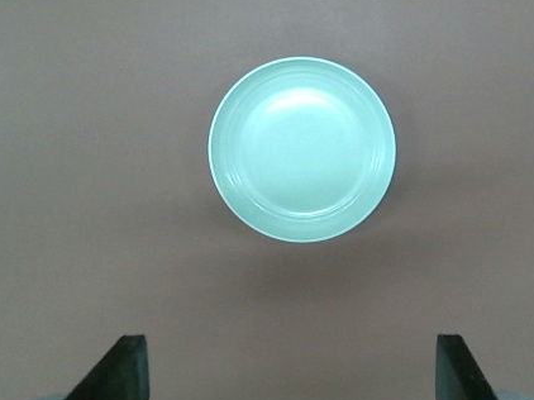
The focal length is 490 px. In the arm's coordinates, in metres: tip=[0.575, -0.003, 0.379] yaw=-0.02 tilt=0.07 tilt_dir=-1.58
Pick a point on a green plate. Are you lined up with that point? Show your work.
Green plate: pixel (303, 150)
Where the gripper would land: (314, 162)
Error right in the image ≈ -0.012 m
Error up in the image ≈ 0.014 m
Image right, in the arm's axes = (cos(yaw), sin(yaw)) = (cos(-0.02), sin(-0.02)) = (1.000, -0.020)
Image up, in the arm's axes = (-sin(yaw), cos(yaw)) = (0.020, 1.000)
Move = error right * image right + error up * image up = -0.012 * (1.000, -0.020) + 0.014 * (0.020, 1.000) = (-0.012, 0.014) m
Target = tip + move = (0.575, -0.003) + (-0.012, 0.014) = (0.563, 0.011) m
Distance to move = sqrt((-0.012)^2 + 0.014^2) = 0.018 m
Lined up (within 0.02 m)? 0.018 < 0.02, so yes
